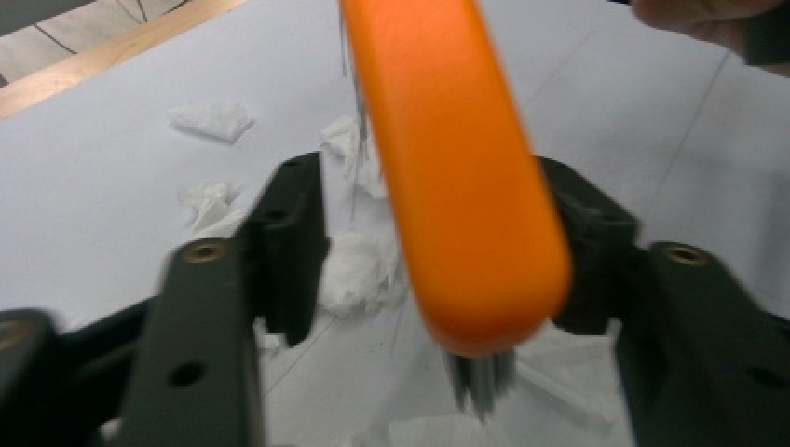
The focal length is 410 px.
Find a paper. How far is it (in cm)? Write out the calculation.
Pixel: (220, 121)
Endpoints: (176, 125), (252, 121)
Size in the image = √((252 − 176)² + (125 − 121)²) = 76 px
Real size ≈ 5.1 cm
Distance = focal length × real size ÷ size in the image = 410 × 5.1 ÷ 76 = 27.5 cm
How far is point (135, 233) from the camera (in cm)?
21.7
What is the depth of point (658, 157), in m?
0.24
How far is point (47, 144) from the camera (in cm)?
26.9
